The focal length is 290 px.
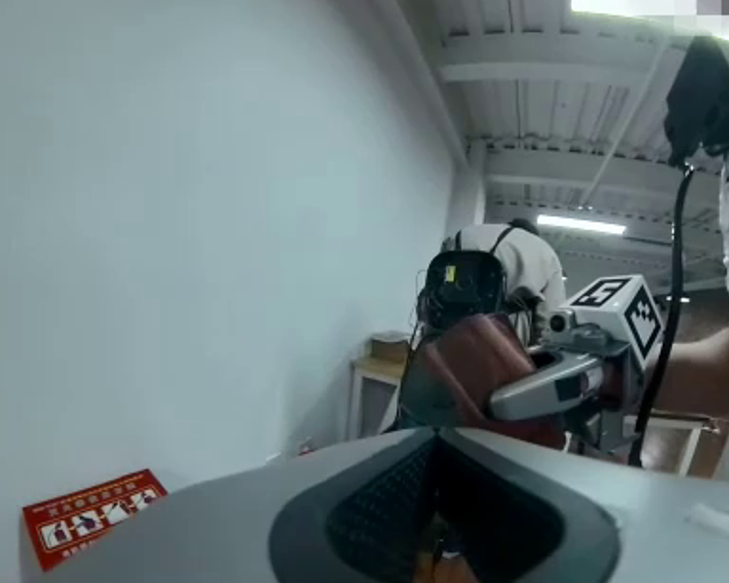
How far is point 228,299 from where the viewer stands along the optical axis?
86.0 cm

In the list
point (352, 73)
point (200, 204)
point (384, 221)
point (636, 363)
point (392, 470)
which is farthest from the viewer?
point (384, 221)

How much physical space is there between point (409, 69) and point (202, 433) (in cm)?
205.4

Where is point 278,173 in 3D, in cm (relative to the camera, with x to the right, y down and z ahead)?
(-29.8, -38.5, 94.5)

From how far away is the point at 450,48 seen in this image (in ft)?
5.203

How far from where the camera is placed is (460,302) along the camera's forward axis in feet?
2.642

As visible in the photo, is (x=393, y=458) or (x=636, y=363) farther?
(x=636, y=363)

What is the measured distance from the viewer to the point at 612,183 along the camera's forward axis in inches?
81.88

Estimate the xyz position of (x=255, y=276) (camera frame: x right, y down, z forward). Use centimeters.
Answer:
(-34.8, -4.8, 93.2)

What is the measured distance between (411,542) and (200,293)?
2.752ft

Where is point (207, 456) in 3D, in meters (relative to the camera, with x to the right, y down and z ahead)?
(-0.492, 0.477, 0.787)

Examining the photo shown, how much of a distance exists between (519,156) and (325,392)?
2946mm

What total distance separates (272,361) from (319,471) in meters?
1.005

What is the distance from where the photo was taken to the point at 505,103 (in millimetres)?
2001

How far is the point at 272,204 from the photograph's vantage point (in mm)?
951

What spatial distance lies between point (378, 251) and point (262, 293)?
74.4 cm

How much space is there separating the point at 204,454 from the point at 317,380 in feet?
1.772

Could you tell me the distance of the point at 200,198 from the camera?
745 mm

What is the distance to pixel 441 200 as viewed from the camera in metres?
2.303

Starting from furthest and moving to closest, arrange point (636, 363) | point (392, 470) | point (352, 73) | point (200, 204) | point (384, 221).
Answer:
point (384, 221)
point (352, 73)
point (200, 204)
point (636, 363)
point (392, 470)

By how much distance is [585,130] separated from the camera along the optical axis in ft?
6.213

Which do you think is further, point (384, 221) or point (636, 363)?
point (384, 221)

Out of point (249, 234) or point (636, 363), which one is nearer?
point (636, 363)
